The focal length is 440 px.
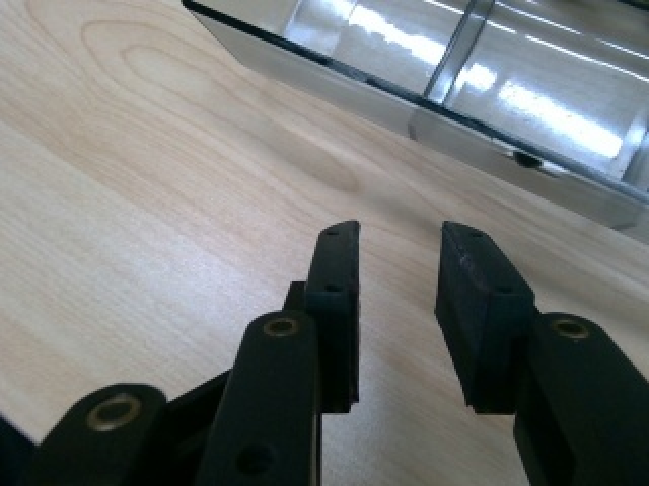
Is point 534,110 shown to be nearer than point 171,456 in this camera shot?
No

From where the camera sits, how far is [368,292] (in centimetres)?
13.9

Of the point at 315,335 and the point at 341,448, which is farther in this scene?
the point at 341,448

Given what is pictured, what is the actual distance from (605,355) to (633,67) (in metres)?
0.10

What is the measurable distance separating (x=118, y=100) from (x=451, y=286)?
0.467 ft

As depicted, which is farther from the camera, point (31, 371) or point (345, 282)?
point (31, 371)

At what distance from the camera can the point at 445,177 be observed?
135 millimetres

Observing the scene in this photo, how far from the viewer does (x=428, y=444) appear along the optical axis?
130mm

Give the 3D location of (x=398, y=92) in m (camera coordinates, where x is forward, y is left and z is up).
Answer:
(0.095, -0.016, 0.033)

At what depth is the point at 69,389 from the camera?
0.16 m

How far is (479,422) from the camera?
12.7 cm

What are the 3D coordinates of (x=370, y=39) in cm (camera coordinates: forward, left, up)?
(14.4, -1.5, 6.7)

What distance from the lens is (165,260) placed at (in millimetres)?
158

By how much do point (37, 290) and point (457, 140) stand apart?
158 mm

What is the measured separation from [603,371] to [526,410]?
14 mm

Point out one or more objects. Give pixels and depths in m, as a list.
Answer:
- box wall (546, 112): 0.128 m

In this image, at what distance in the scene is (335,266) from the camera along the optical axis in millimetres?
83

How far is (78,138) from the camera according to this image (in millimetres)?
172
